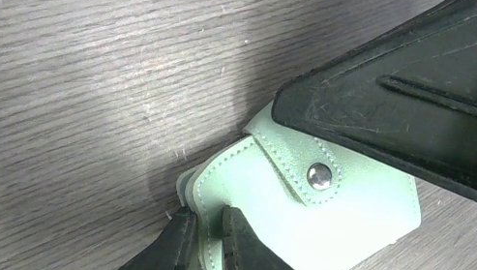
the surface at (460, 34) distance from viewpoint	12.5 cm
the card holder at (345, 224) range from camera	18.3 cm
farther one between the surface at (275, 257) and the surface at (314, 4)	the surface at (314, 4)
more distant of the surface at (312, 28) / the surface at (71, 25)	the surface at (312, 28)
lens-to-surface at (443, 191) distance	25.1 cm
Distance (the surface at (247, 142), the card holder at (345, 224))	6.5 cm
